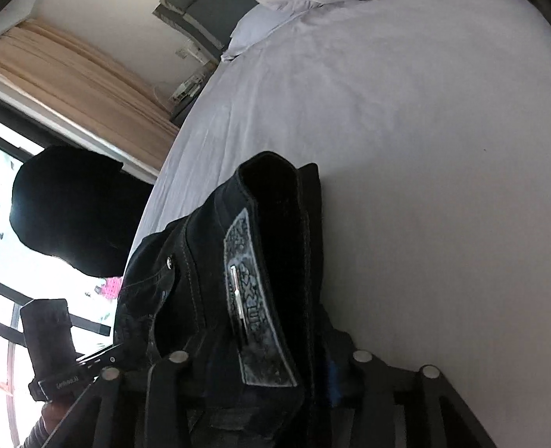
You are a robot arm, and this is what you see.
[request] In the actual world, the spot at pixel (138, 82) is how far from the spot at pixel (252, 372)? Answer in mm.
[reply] 2025 millimeters
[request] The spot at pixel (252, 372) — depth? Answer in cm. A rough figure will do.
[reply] 9 centimeters
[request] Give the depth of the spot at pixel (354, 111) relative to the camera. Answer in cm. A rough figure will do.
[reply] 19 centimeters
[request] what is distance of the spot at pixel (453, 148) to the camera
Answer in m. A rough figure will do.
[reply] 0.11 meters
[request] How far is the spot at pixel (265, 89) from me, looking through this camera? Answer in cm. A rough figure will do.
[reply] 35 centimeters
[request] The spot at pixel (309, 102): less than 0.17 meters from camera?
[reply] No
